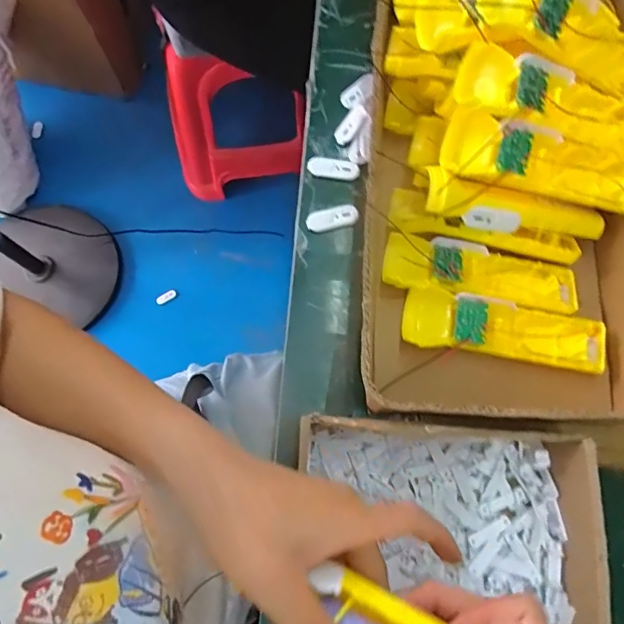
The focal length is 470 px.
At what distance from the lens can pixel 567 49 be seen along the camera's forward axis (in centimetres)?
36.5

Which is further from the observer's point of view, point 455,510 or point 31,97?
point 31,97

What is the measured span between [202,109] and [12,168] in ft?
1.629

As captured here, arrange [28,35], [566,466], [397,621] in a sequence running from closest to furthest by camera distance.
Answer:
1. [397,621]
2. [566,466]
3. [28,35]

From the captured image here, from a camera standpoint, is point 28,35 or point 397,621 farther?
point 28,35

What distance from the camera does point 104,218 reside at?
1.317 m

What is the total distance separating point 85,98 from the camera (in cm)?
135.0

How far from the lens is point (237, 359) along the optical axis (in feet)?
1.978

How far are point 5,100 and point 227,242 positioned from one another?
1.977 ft

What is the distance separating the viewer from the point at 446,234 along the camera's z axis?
407 millimetres

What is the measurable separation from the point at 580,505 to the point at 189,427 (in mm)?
283

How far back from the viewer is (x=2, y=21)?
1080 mm

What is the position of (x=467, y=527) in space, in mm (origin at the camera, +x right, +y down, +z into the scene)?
(124, 172, 377)

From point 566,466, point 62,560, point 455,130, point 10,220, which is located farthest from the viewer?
point 10,220

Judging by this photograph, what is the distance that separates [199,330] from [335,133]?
2.868ft

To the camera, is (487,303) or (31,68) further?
(31,68)

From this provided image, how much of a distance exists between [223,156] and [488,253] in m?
0.875

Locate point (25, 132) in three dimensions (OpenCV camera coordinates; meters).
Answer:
(-0.718, -0.450, 1.184)

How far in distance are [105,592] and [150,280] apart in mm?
1031

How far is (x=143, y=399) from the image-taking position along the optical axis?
301 mm

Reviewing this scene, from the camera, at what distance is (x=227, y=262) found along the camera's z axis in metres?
1.171

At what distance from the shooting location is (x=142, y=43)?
1.313 metres

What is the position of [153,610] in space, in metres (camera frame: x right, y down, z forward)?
(-0.076, 0.143, 0.227)
